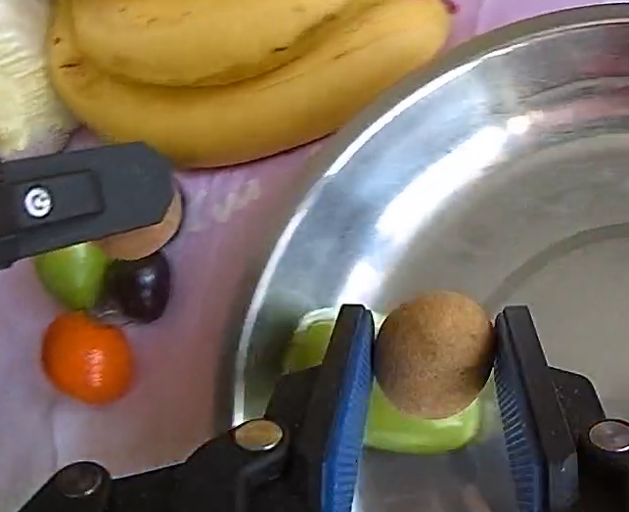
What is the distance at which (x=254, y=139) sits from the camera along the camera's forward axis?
22.8 cm

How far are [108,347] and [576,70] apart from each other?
19.0 centimetres

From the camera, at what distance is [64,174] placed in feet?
0.362

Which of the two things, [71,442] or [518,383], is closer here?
[518,383]

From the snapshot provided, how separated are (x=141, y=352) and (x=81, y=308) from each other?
31mm

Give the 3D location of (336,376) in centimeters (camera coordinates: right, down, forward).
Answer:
(0.3, 2.0, 9.7)

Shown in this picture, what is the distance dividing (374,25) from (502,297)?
0.357ft

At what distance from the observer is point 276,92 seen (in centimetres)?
21.7

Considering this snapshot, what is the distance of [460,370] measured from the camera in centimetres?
11.2

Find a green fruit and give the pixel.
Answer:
(417, 429)

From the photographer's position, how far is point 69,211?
0.110 meters

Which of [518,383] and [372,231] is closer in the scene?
[518,383]

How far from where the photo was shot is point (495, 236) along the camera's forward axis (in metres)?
0.186

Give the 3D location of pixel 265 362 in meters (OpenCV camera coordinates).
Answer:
(-0.015, 0.032, 0.179)

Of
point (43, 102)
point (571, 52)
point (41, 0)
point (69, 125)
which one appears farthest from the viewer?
point (69, 125)

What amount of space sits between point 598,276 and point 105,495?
153 millimetres

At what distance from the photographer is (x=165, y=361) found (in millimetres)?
225

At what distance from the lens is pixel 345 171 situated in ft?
0.600
